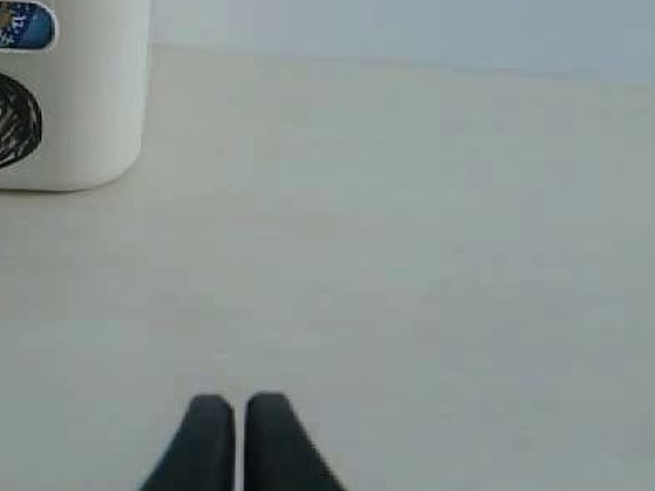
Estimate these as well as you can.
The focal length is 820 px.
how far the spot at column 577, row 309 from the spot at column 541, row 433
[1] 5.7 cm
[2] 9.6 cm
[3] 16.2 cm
[2] 9.6 cm
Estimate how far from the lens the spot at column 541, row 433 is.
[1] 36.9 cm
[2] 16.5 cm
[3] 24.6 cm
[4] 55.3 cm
[1] 36.9 cm
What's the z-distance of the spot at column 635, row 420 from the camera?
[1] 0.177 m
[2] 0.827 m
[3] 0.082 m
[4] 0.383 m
[4] 0.383 m
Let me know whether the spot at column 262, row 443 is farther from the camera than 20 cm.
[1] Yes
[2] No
[2] No
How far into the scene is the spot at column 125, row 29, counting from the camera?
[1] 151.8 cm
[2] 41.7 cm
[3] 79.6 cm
[2] 41.7 cm
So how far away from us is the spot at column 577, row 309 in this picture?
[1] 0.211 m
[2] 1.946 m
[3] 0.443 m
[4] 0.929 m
[3] 0.443 m
